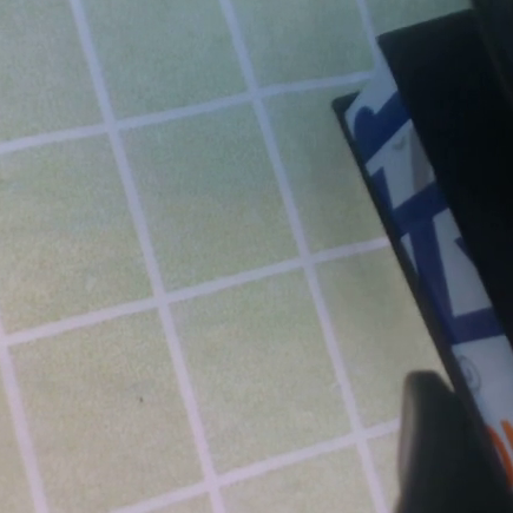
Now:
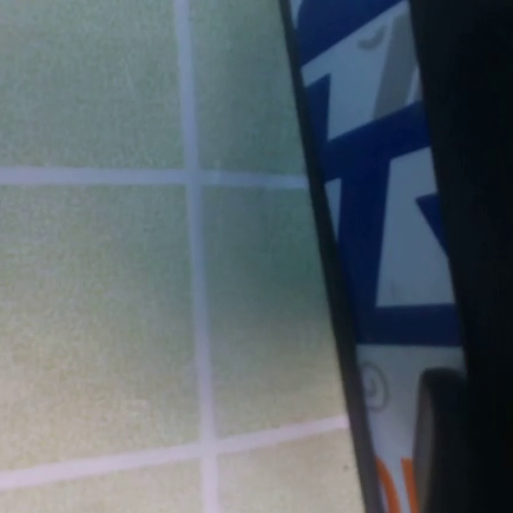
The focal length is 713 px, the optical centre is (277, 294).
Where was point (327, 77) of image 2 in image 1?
[381, 168]
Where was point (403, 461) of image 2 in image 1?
[500, 421]
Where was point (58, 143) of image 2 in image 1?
[222, 263]
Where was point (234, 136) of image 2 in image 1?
[330, 225]
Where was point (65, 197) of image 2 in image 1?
[233, 294]
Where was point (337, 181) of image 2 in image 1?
[407, 234]
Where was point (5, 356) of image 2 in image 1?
[220, 399]
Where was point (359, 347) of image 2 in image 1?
[453, 346]
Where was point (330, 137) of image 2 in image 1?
[394, 207]
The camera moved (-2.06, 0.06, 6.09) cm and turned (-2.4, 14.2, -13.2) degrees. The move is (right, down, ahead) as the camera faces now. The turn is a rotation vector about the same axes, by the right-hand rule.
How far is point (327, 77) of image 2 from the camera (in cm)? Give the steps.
Match in image 1: (381, 168)
Lens distortion: small
Corrected for the turn = (381, 168) rotated by (2.4, -14.2, 13.2) degrees = (234, 145)
Disparity in x = 234 - 327 = -93 px
Pixels from centre = 234 - 277 = -43 px
Depth = (focal length · move right - pixels from centre · move ahead) / disparity = (713 · (-2.06) - (-43) · 6.09) / (-93) = (-1468.78 - (-261.87)) / (-93) = -1206.91 / (-93) = 13.0 cm
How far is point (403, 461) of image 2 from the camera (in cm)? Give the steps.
Match in image 1: (500, 421)
Lens distortion: small
Corrected for the turn = (500, 421) rotated by (2.4, -14.2, 13.2) degrees = (288, 412)
Disparity in x = 288 - 403 = -115 px
Pixels from centre = 288 - 277 = 11 px
Depth = (focal length · move right - pixels from centre · move ahead) / disparity = (713 · (-2.06) - 11 · 6.09) / (-115) = (-1468.78 - 66.99) / (-115) = -1535.77 / (-115) = 13.4 cm
